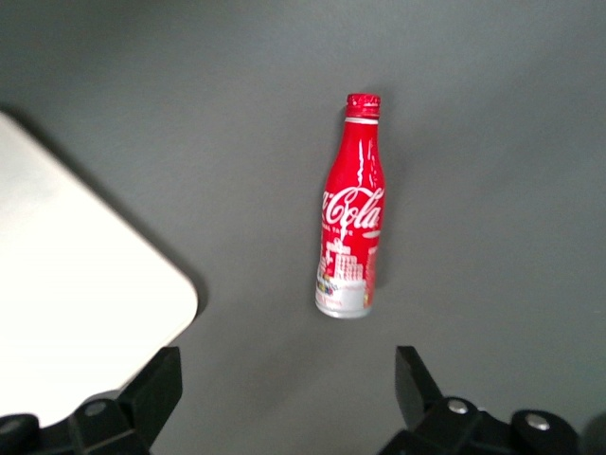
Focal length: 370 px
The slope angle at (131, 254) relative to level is 0 degrees.
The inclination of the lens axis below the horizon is 75 degrees.
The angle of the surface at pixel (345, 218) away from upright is 72 degrees.
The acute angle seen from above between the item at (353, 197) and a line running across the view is 87 degrees.
